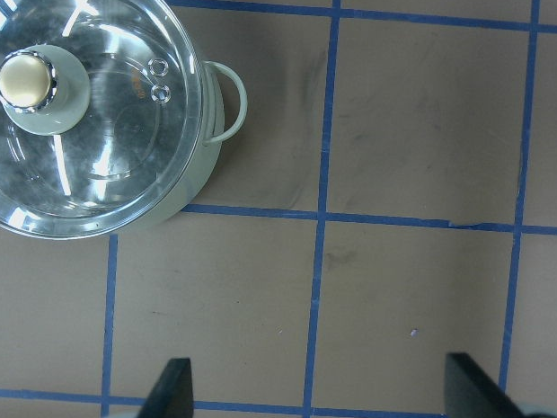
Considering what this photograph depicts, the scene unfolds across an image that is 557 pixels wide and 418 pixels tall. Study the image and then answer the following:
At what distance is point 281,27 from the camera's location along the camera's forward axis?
1.573 feet

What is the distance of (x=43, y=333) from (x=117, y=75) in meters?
0.327

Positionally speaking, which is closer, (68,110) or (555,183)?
(68,110)

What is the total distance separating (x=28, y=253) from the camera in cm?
49.6

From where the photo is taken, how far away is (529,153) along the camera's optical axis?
48.5 cm

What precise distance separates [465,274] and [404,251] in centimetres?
7.9

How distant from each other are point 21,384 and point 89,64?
0.392 m

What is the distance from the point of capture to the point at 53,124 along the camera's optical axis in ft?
1.052

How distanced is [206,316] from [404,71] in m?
0.373

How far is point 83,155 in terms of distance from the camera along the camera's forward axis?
36.5 centimetres

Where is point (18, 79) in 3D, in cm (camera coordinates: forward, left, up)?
(29.2, 18.1, 9.0)

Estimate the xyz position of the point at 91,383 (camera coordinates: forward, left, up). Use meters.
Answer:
(0.504, 0.225, -0.210)

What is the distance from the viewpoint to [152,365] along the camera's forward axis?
50.2cm

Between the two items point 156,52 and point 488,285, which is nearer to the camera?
point 156,52

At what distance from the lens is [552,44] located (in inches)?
18.83

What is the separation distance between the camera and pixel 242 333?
499mm

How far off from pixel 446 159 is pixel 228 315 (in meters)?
0.318

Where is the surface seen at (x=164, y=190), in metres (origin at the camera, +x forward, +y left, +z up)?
(0.358, 0.097, 0.016)

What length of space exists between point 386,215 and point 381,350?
0.163 m

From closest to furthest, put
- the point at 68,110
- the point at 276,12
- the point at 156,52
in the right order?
1. the point at 68,110
2. the point at 156,52
3. the point at 276,12

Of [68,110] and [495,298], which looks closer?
[68,110]

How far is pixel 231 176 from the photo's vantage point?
489 mm

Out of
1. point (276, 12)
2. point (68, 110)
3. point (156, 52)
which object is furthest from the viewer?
point (276, 12)
